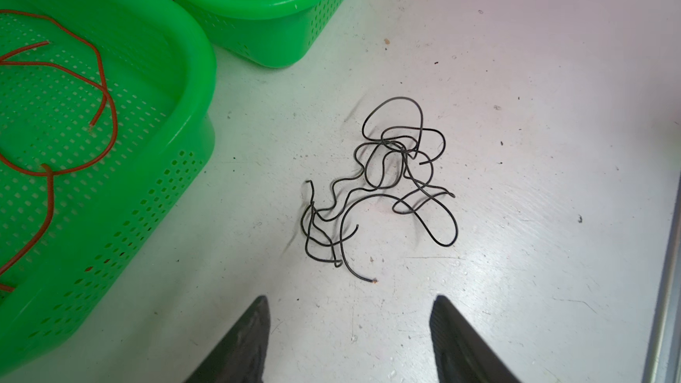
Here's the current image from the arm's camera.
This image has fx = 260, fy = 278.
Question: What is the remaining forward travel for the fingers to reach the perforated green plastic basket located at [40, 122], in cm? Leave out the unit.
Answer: 16.6

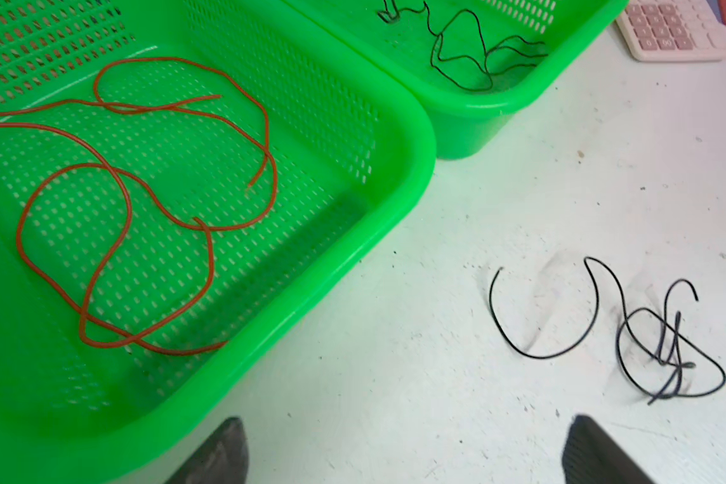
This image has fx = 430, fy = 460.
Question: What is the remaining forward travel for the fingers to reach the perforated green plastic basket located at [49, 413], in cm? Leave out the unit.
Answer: 7.3

